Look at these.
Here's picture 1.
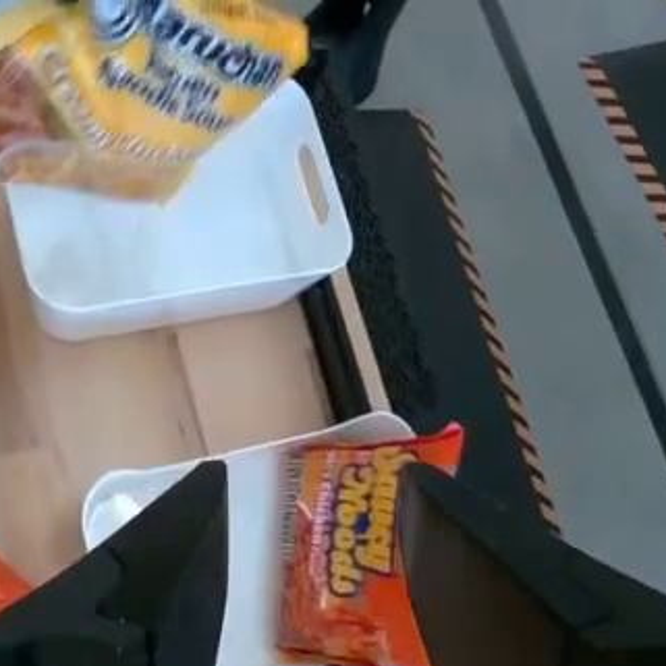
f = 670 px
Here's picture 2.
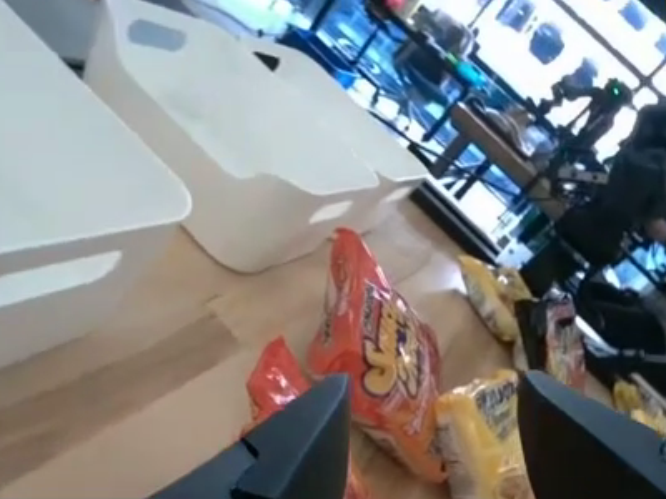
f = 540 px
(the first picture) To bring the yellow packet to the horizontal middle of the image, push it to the right.
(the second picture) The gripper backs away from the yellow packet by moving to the left.
